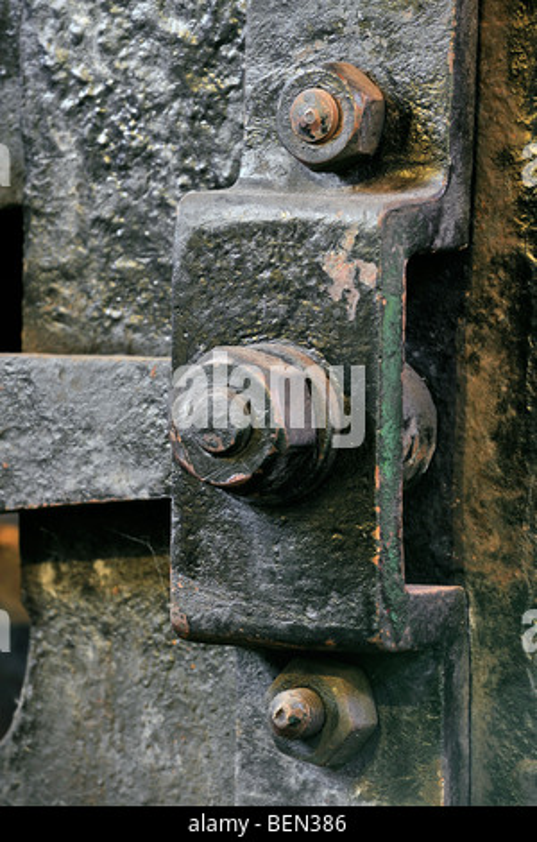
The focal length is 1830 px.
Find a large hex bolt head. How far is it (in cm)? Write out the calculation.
Position in the image: (256, 420)
Endpoints: (172, 414), (340, 427)
Size in the image = sqrt((340 - 172)**2 + (427 - 414)**2) = 169 px
Real size ~ 4.8 cm
Depth = focal length * real size / size in the image = 1830 * 4.8 / 169 = 52.0 cm
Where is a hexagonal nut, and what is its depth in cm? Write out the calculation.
Position in the image: (337, 710)
Endpoints: (319, 660), (340, 765)
Size in the image = sqrt((340 - 319)**2 + (765 - 660)**2) = 107 px
Real size ~ 3.3 cm
Depth = focal length * real size / size in the image = 1830 * 3.3 / 107 = 56.4 cm
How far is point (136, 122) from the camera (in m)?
0.625
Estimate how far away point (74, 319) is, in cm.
64.3
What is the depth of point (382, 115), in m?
0.545
